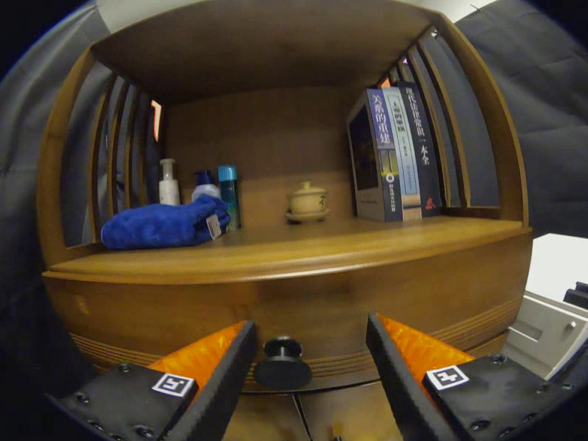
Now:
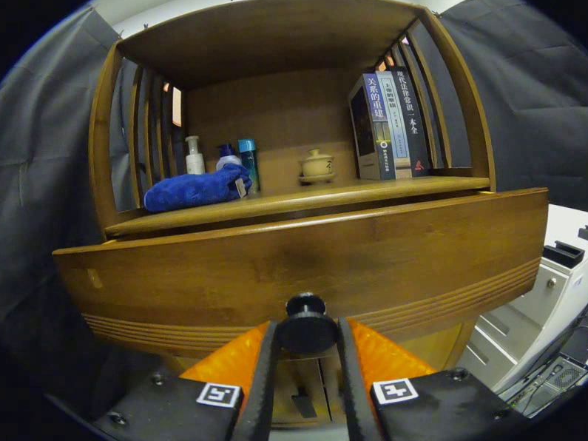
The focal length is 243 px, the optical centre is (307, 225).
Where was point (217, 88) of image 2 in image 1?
[200, 104]
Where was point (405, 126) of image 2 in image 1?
[415, 154]
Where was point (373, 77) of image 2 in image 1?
[378, 94]
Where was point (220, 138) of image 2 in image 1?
[199, 163]
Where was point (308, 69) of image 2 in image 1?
[302, 86]
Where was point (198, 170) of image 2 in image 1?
[172, 199]
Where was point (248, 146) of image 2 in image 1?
[229, 175]
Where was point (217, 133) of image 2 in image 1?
[197, 156]
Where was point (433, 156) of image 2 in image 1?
[447, 192]
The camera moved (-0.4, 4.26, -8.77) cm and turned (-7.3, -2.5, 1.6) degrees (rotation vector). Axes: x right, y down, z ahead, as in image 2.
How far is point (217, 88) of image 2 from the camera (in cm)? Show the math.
In image 1: (200, 104)
Lens distortion: too large to triangulate
Depth by eye ≈ 57.7 cm
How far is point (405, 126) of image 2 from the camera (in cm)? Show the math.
In image 1: (415, 154)
Lens distortion: too large to triangulate
Depth by eye ≈ 42.6 cm
